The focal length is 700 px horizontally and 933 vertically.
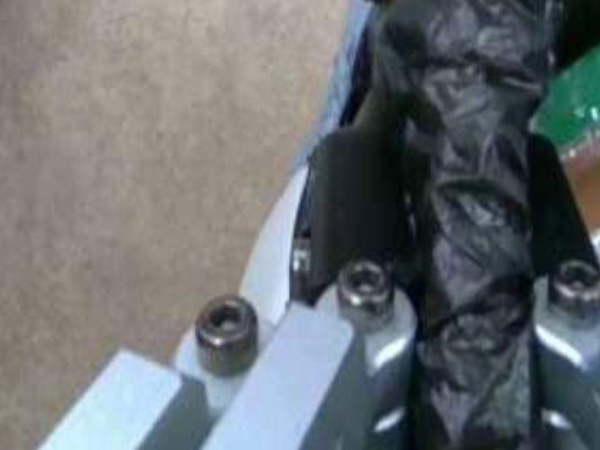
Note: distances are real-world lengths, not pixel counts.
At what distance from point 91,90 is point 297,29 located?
18.3 cm

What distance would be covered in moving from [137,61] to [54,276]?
0.472 ft

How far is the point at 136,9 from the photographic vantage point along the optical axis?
0.573 meters

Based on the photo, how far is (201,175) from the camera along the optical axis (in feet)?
1.803

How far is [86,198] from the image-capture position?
51.7 cm

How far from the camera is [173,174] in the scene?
543 millimetres

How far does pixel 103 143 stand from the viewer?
0.532m

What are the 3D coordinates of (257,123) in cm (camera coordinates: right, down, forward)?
(-3.4, -6.4, 57.8)

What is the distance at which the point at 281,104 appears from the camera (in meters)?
0.591

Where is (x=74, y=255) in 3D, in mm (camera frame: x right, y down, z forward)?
(-154, 14, 503)

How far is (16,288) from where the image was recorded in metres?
0.486

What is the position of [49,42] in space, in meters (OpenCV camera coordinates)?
(-0.190, -0.106, 0.542)

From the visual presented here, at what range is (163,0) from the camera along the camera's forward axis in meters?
0.584

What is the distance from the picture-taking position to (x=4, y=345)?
47.4 centimetres
